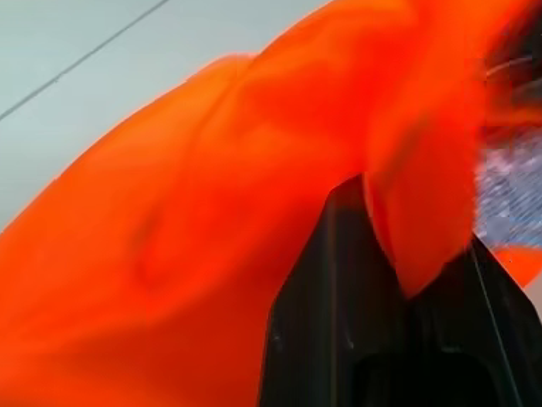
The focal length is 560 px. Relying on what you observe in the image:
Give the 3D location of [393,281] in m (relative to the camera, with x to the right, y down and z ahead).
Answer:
(0.014, 0.009, 0.066)

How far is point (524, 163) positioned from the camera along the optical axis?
103 mm

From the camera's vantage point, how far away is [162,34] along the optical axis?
0.789ft

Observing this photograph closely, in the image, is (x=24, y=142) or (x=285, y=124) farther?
(x=24, y=142)

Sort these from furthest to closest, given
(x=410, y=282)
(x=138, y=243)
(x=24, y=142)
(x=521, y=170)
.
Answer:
1. (x=24, y=142)
2. (x=138, y=243)
3. (x=521, y=170)
4. (x=410, y=282)

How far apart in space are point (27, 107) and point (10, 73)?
2.7 centimetres

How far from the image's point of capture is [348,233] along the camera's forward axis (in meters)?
0.068

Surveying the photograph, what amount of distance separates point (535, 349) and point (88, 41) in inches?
9.08

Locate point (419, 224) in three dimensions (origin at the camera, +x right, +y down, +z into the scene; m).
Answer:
(0.018, 0.003, 0.066)

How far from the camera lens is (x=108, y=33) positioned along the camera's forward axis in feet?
0.811

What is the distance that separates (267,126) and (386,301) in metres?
0.061

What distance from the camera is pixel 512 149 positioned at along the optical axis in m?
0.101

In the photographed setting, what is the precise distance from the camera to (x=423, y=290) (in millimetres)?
65

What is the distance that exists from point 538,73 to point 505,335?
4.0 centimetres

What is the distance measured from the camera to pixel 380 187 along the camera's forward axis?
0.227 feet

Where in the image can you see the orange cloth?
(227, 278)

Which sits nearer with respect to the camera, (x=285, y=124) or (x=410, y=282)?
(x=410, y=282)

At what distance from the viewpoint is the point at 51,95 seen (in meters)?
0.224
